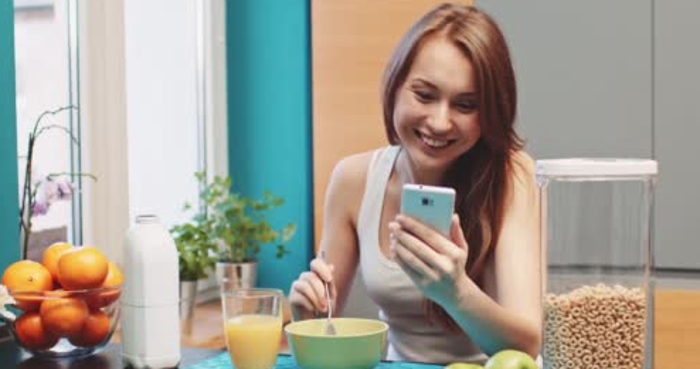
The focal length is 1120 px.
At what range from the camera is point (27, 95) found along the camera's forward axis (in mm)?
2670

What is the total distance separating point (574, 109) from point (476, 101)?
1.15 m

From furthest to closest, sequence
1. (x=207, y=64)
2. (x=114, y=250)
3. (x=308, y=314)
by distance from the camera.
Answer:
(x=207, y=64), (x=114, y=250), (x=308, y=314)

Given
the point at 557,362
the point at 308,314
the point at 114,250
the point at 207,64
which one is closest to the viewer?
the point at 557,362

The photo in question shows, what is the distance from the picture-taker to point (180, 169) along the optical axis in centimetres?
341

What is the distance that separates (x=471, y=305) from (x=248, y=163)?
67.4 inches

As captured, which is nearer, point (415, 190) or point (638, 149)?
point (415, 190)

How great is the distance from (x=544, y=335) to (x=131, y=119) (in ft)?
5.92

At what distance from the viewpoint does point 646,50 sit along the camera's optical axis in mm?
2946

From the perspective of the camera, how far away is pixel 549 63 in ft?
9.89

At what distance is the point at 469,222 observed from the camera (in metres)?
2.05

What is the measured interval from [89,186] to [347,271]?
85cm

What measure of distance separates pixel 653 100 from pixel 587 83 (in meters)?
0.18

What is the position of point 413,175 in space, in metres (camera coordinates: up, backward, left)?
(0.02, -2.19, -0.12)

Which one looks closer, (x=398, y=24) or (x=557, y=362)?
(x=557, y=362)

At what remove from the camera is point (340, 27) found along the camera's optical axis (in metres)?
3.18

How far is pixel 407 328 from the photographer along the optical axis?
7.14 feet

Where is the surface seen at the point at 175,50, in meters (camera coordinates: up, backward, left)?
(0.40, -3.34, 0.52)

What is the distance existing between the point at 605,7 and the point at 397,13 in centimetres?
56

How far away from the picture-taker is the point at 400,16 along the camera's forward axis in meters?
3.12

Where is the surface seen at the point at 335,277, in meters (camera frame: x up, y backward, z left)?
(-0.19, -2.28, 0.03)

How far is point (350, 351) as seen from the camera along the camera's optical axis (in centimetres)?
159

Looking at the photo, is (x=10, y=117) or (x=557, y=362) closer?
(x=557, y=362)
